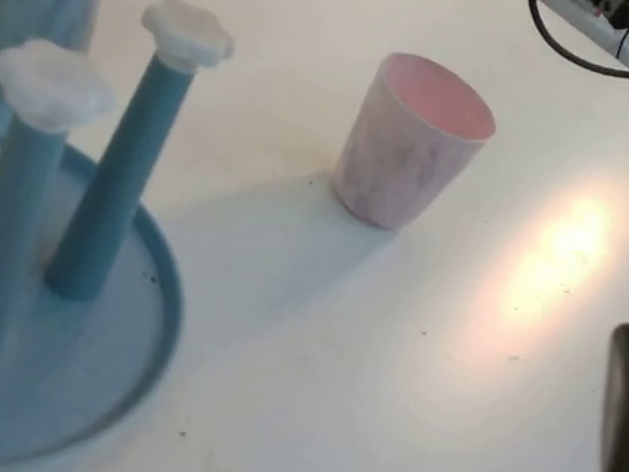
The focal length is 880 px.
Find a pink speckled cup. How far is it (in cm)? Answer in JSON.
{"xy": [425, 122], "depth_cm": 50.8}
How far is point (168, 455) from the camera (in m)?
0.37
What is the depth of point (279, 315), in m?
0.47
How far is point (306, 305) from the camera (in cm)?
48.5
